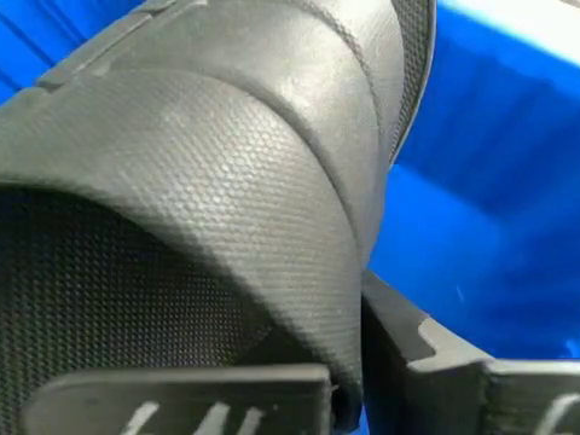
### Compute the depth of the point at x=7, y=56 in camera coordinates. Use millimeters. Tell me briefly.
Estimated at 316 millimeters.

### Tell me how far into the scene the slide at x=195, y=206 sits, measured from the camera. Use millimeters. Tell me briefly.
I'd estimate 58 millimeters.

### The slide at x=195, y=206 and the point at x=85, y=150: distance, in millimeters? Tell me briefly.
Close to 18 millimeters.

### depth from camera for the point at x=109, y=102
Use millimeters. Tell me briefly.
The camera is 68 millimeters from the point at x=109, y=102.

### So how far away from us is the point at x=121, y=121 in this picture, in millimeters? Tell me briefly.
Close to 64 millimeters.

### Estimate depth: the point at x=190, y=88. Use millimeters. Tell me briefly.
Around 71 millimeters.

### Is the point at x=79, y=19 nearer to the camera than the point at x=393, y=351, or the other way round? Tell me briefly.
The point at x=393, y=351, it seems.

